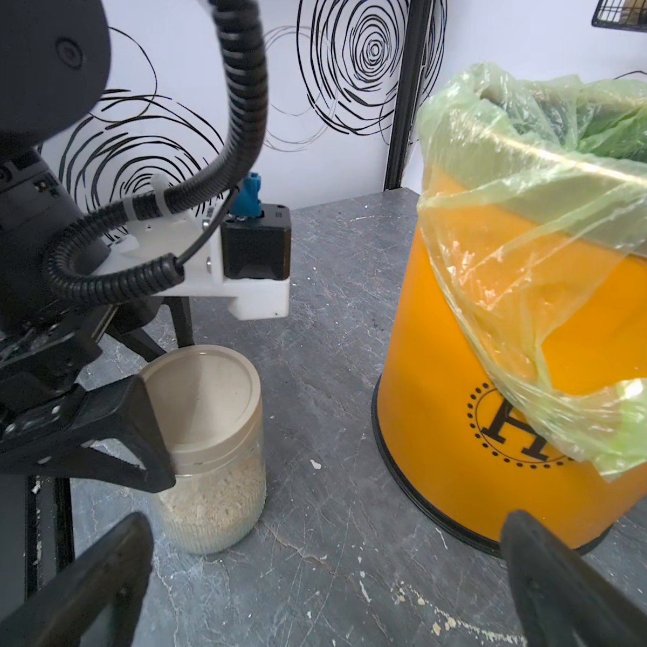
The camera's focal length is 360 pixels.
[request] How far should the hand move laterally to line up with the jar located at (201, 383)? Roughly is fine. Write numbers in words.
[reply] Three inches left
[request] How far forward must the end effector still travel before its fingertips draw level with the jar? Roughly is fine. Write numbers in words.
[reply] Four inches
